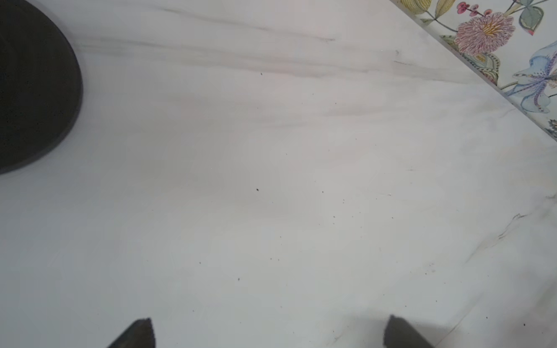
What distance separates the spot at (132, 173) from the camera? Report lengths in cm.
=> About 19.3 centimetres
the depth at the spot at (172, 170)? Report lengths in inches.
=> About 8.1 inches
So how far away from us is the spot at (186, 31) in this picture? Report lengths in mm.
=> About 236 millimetres
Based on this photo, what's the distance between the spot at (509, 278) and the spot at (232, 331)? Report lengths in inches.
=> About 17.1 inches
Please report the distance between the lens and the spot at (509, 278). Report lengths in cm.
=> About 42.2 centimetres
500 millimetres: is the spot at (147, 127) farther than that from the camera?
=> No
